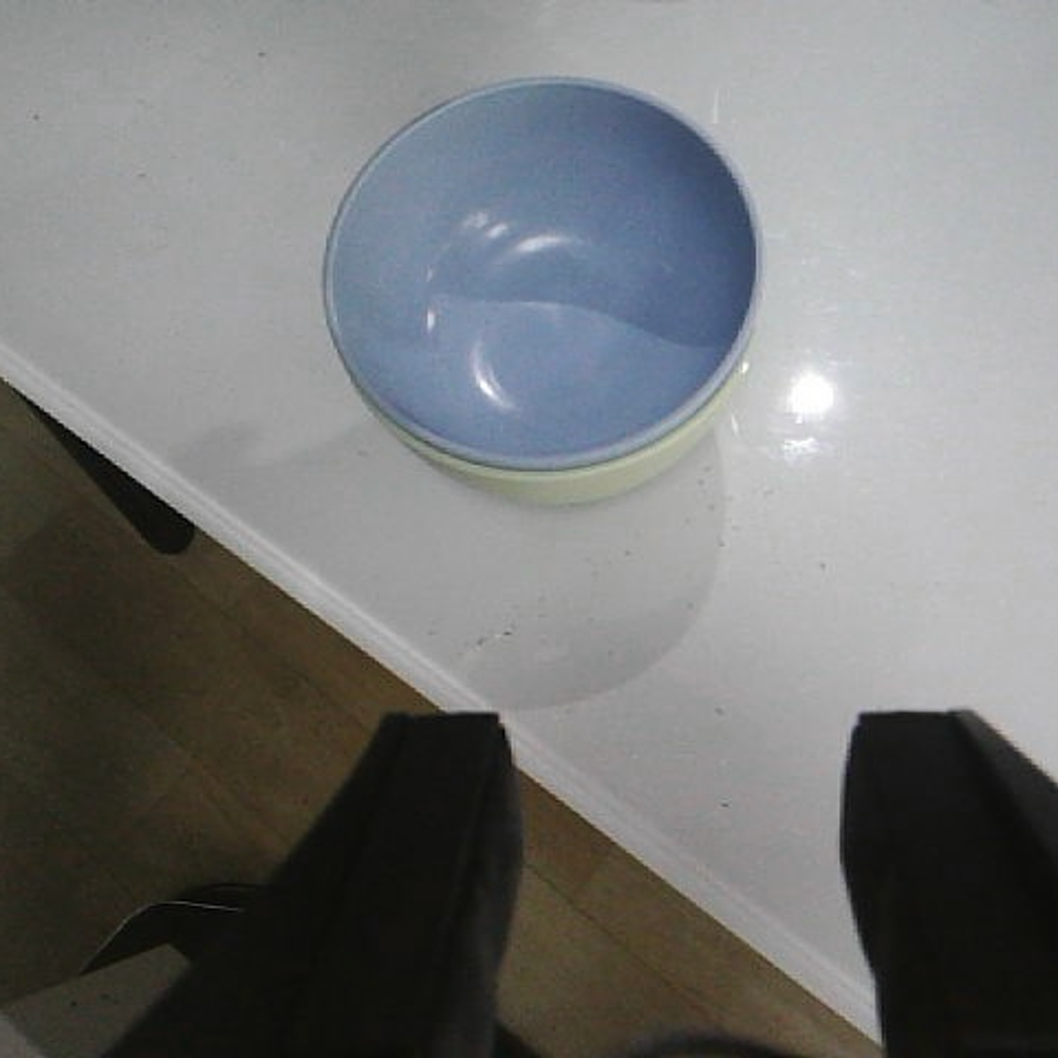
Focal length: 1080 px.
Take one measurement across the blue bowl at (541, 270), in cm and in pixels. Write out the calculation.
Physical size ≈ 13.4 cm
Edge pixels: (327, 275), (757, 275)
Size in pixels = 757 − 327 = 430 px
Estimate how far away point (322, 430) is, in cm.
39.5
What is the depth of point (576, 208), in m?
0.39
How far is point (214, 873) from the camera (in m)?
1.07
